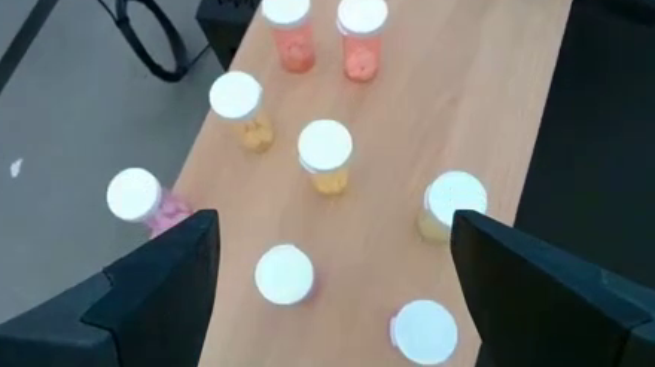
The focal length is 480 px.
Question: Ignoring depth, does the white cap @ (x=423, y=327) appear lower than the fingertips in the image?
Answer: Yes.

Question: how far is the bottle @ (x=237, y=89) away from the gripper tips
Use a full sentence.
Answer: The distance from the fingertips to the bottle @ (x=237, y=89) is 15.6 cm.

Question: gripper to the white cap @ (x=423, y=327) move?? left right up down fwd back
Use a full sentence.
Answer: In gripper coordinates, the offset from the fingertips to the white cap @ (x=423, y=327) is 4.4 cm to the right, 8.1 cm down and 6.8 cm forward.

